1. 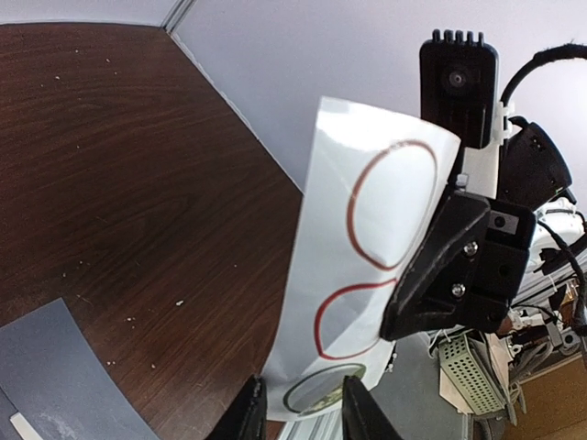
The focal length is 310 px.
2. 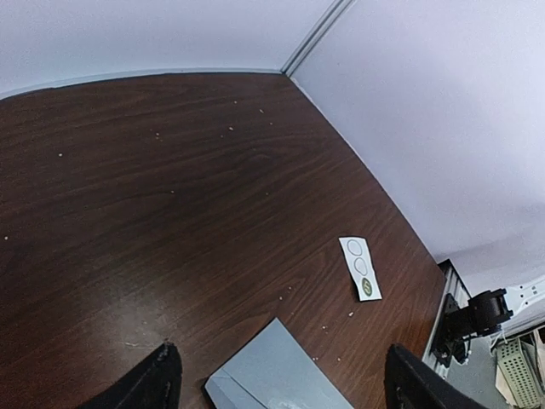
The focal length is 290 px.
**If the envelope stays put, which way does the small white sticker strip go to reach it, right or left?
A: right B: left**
B: left

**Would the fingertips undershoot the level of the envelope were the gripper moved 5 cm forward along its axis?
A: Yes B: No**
A: Yes

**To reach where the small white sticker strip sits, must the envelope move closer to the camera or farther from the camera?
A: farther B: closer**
A: farther

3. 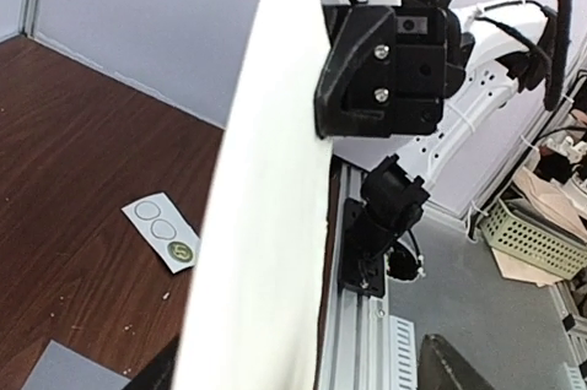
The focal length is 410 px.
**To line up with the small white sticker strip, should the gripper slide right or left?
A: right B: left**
B: left

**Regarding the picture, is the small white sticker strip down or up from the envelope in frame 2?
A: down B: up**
B: up

